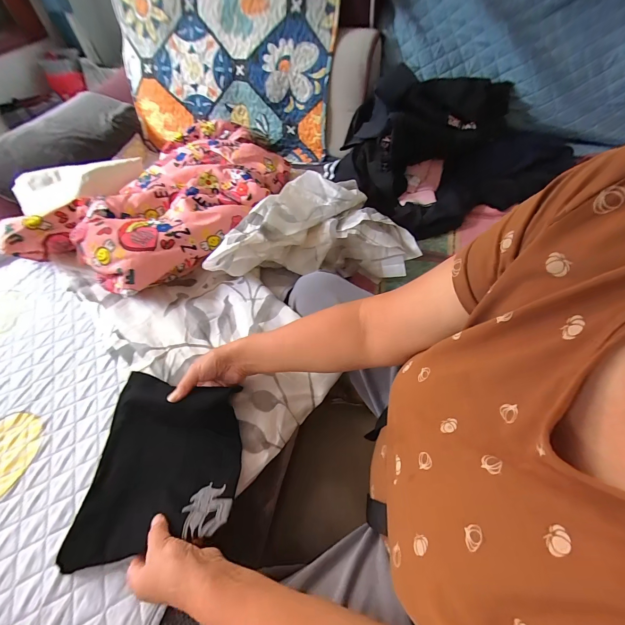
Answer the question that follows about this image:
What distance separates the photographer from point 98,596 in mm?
383

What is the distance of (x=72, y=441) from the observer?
0.508m

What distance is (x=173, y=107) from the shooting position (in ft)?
3.337

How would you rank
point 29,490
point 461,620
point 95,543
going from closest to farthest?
1. point 461,620
2. point 95,543
3. point 29,490

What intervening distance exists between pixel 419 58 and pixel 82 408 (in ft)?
3.595

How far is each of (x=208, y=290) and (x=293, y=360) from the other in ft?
1.013

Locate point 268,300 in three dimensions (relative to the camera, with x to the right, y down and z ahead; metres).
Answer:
(-0.084, -0.022, 0.585)

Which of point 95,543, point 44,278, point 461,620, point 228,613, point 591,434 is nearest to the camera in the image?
point 591,434

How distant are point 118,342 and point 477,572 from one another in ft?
2.081

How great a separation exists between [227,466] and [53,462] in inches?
11.46

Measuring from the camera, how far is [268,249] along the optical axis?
59.0 cm

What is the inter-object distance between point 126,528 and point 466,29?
1.202 meters

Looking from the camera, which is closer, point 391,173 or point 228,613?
point 228,613

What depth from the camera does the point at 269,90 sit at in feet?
2.951

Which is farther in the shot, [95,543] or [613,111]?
[613,111]

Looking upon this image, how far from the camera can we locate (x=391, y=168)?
74.4 centimetres

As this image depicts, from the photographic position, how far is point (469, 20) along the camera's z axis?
2.378 feet

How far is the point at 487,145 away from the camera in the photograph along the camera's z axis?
0.786m

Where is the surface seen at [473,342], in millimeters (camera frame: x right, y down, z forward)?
(137, 25, 263)

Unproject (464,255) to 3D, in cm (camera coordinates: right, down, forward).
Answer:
(13.8, -5.2, 28.1)

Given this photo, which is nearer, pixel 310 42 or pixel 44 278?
pixel 44 278

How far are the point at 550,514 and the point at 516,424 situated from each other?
0.185 ft

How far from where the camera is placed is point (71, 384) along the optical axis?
57.0cm
